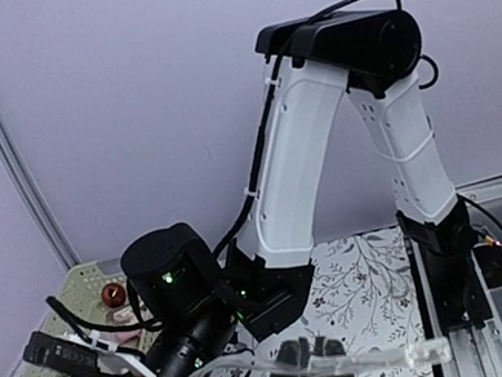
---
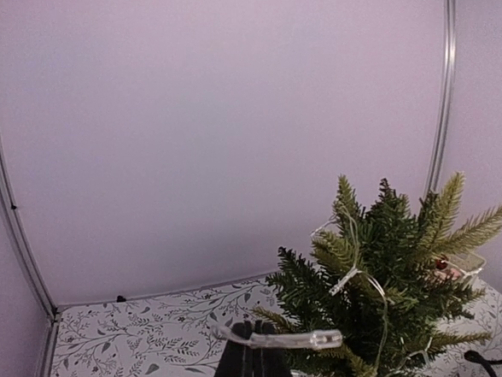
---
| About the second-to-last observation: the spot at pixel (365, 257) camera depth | 692 mm |
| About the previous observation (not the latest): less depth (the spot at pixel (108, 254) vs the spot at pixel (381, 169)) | the spot at pixel (381, 169) |
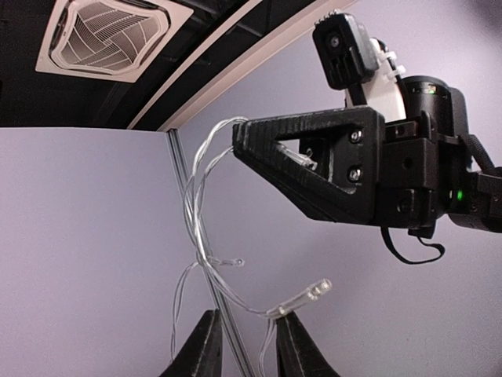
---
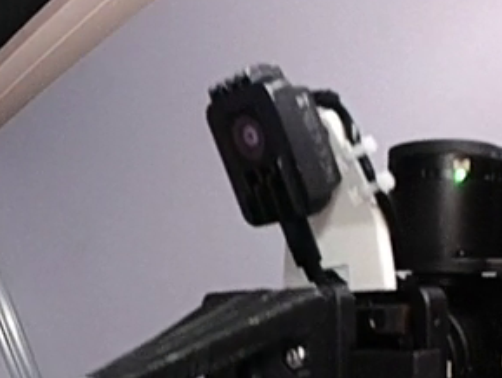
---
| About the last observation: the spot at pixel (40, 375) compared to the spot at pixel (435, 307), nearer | the spot at pixel (435, 307) |
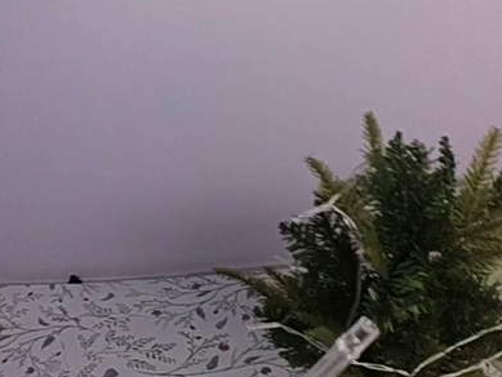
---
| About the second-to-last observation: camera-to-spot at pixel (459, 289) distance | 245 mm |
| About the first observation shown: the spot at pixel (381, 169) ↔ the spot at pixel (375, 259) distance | 169 mm |
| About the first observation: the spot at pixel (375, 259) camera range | 680 mm |
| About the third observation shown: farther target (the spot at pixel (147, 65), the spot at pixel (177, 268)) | the spot at pixel (147, 65) |
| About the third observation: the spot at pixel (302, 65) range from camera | 573 mm |
